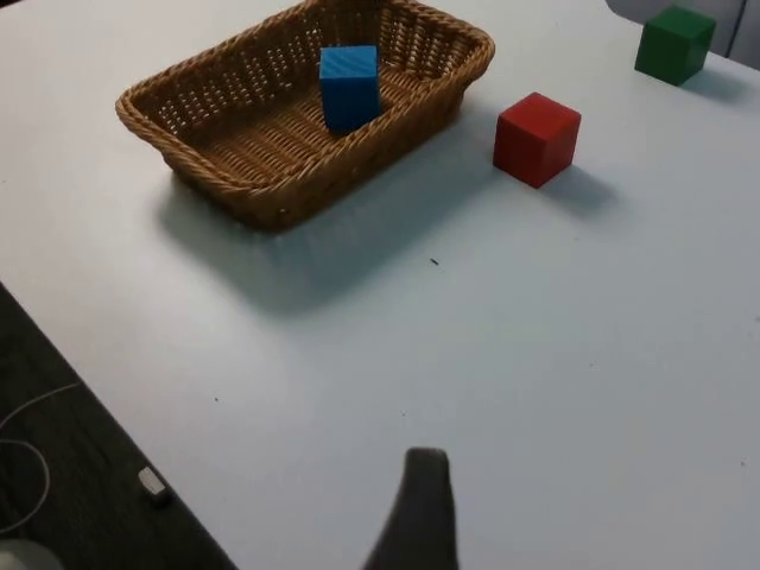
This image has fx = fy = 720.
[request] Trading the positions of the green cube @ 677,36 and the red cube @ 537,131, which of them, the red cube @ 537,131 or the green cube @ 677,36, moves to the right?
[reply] The red cube.
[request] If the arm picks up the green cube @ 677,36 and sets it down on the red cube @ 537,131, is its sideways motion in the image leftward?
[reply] Yes.
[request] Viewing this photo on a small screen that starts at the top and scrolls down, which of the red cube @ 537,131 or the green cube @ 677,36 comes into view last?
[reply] The red cube.
